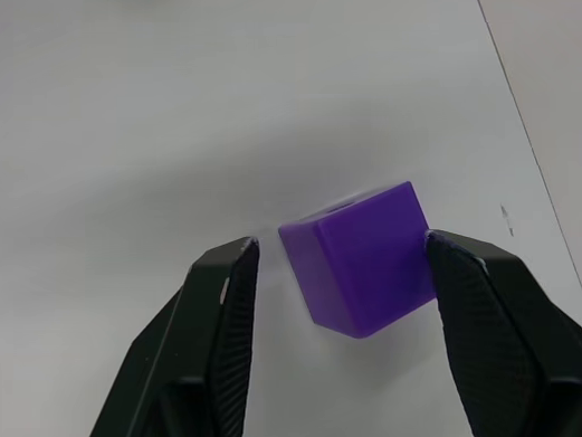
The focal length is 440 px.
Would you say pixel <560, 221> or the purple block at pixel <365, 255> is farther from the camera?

Pixel <560, 221>, by depth.

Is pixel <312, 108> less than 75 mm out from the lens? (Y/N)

N

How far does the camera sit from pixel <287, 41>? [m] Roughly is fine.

0.13 m or so.

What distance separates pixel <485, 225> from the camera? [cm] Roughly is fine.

The depth is 15 cm.

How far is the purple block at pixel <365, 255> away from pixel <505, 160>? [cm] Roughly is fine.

They're about 9 cm apart.

